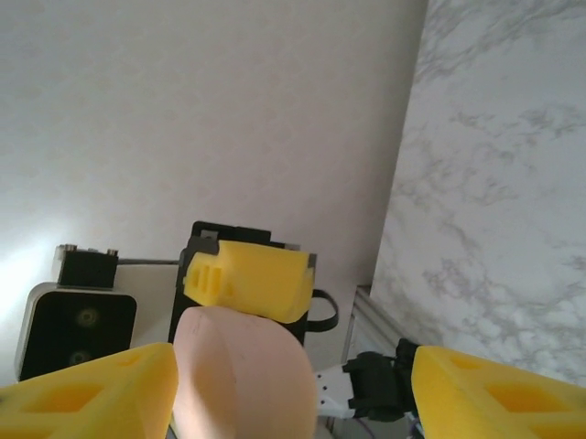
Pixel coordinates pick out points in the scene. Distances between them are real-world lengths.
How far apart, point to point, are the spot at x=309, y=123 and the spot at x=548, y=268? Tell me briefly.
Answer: Approximately 49.2 cm.
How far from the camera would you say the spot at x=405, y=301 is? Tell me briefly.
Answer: Maybe 66.0 cm.
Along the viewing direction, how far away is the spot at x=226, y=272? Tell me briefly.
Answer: Close to 12.1 cm.
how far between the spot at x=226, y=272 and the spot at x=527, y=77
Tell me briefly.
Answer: 50.1 cm or so.
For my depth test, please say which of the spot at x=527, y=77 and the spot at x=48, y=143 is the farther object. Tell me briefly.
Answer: The more distant is the spot at x=48, y=143.
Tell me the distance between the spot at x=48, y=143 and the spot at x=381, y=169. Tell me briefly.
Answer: I'd say 64.6 cm.
